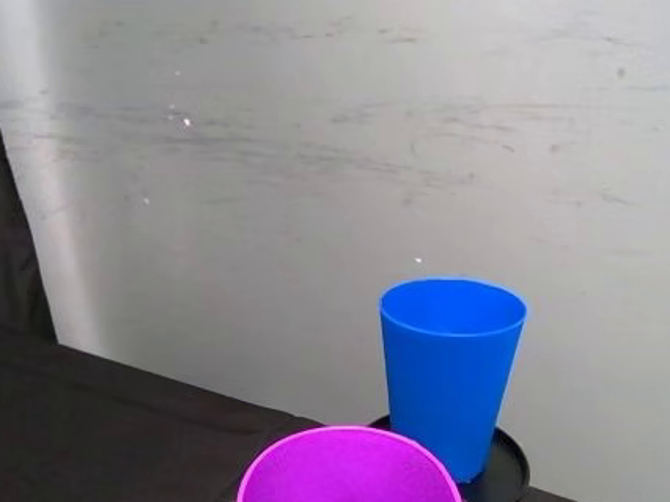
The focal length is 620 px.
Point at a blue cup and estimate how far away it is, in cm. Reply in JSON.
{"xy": [442, 398], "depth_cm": 26.0}
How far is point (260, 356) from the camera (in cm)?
90.7
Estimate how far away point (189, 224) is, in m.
0.870
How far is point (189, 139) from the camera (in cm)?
81.4
